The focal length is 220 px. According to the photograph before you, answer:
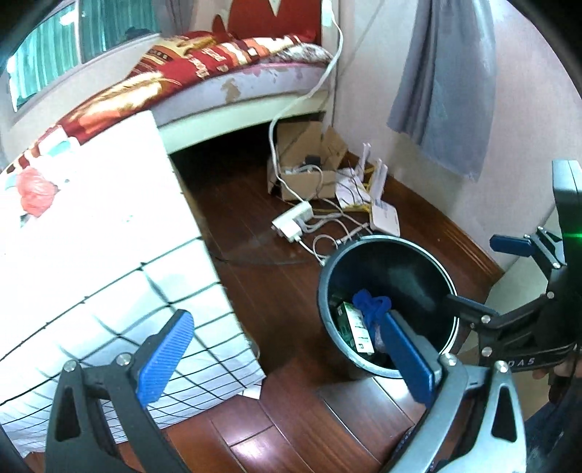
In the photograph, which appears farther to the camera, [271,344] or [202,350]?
[271,344]

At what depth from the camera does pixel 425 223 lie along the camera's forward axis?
0.72 m

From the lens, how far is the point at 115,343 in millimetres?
113

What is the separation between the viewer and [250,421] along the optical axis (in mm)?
373

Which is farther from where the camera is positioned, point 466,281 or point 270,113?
point 270,113

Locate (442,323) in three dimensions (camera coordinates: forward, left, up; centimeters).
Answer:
(29.5, -27.1, -12.9)

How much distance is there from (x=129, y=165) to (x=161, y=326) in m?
0.16

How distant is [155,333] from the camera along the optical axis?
0.445 feet

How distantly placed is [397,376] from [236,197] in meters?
0.79

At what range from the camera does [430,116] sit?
389 millimetres

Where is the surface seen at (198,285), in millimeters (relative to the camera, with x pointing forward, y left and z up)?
(134, 55, -24)

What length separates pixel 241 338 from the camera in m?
0.20

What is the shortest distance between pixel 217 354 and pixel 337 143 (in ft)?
2.59

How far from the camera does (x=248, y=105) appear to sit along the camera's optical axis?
62.5 cm

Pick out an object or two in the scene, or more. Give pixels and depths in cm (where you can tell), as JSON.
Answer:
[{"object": "bin", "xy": [327, 276], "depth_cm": 32.3}, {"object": "carton", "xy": [354, 325], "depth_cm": 44.9}, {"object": "white grid-patterned tablecloth", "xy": [108, 254], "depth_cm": 10.2}, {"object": "bed", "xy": [218, 61]}]

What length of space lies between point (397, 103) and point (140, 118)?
629 millimetres

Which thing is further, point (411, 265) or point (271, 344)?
point (271, 344)

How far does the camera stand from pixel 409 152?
2.181ft
